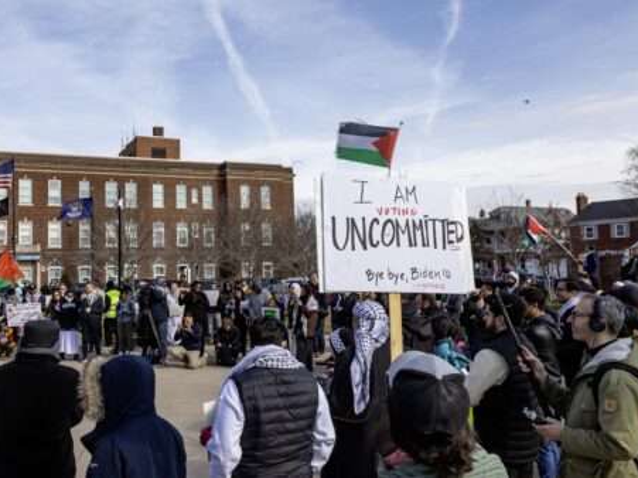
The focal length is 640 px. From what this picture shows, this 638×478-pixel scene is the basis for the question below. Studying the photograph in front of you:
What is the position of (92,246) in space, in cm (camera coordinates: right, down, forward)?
(-1706, 59, 4713)

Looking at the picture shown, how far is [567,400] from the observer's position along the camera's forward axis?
3.28m

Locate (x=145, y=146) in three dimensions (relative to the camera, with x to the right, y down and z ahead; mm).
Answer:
(-16820, -8956, 60702)

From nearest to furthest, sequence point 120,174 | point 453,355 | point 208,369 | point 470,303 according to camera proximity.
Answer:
point 453,355 < point 470,303 < point 208,369 < point 120,174

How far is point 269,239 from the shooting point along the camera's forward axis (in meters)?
51.7

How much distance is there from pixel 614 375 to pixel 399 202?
230 centimetres

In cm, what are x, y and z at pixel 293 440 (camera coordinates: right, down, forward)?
(-14, 110, 347)

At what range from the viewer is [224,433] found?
129 inches

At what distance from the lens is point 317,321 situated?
1464cm

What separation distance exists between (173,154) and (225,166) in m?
9.76

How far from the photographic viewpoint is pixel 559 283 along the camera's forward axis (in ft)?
29.1

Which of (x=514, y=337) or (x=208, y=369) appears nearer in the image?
(x=514, y=337)

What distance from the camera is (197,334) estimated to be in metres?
14.0

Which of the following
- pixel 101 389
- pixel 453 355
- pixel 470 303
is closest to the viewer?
pixel 101 389

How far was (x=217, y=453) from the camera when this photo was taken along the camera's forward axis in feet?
10.7

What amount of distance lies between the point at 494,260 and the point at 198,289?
37315 millimetres

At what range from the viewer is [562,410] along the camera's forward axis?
3.64 metres

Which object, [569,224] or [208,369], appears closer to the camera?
[208,369]

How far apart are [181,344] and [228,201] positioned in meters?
39.8

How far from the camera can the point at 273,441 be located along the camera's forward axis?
339cm

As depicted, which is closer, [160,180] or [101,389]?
[101,389]

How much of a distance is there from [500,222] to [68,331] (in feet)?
175

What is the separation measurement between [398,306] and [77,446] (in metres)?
4.93
